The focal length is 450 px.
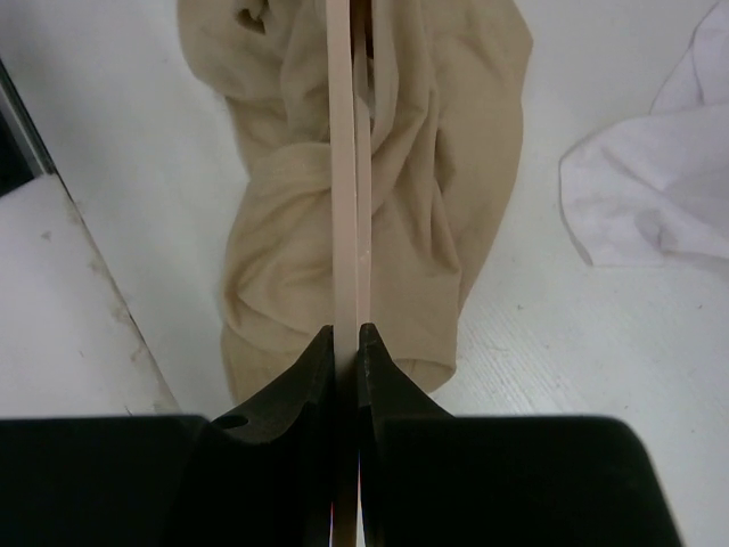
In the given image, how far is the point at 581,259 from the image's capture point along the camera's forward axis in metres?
0.33

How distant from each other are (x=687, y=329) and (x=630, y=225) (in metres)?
0.09

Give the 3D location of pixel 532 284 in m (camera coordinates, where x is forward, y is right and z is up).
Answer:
(0.327, 0.121, -0.006)

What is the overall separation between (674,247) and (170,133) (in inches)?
15.45

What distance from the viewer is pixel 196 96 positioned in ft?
1.20

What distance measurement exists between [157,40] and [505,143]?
11.88 inches

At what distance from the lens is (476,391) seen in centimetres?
30.9

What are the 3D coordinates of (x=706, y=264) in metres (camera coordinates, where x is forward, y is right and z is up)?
(0.330, 0.252, 0.009)

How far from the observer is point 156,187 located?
0.34 m

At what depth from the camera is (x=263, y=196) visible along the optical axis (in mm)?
299

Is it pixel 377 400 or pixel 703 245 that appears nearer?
pixel 377 400

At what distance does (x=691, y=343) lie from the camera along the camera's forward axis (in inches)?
12.45

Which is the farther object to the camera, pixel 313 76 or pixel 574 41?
pixel 574 41

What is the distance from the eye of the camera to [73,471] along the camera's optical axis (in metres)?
0.03

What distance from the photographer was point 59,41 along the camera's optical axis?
37.8 centimetres

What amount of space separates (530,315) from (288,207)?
0.607 feet

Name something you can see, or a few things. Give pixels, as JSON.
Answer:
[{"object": "hanger", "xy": [345, 171]}]

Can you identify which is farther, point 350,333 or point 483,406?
point 483,406
